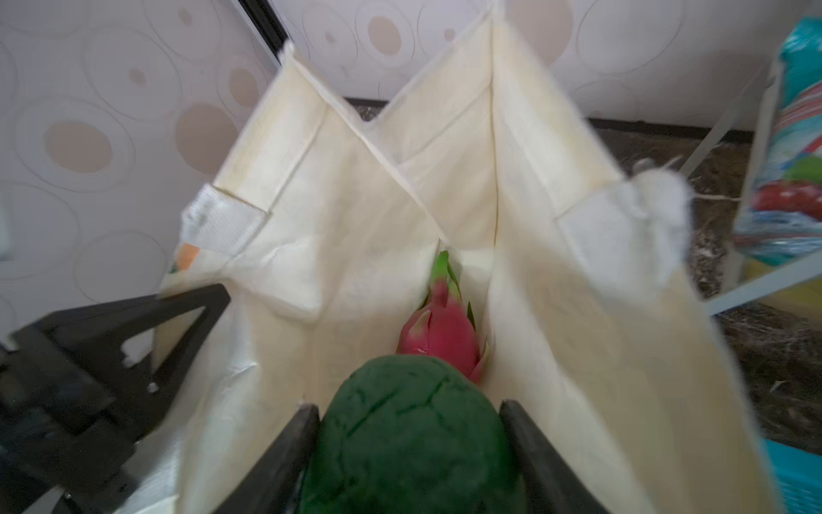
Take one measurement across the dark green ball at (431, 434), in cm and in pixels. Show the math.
Physical size ≈ 5.0 cm
Edges: (319, 434), (504, 434)
Size in the image = 504 − 319 = 185 px
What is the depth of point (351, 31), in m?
0.479
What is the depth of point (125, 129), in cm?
38.6
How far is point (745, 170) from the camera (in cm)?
33.9
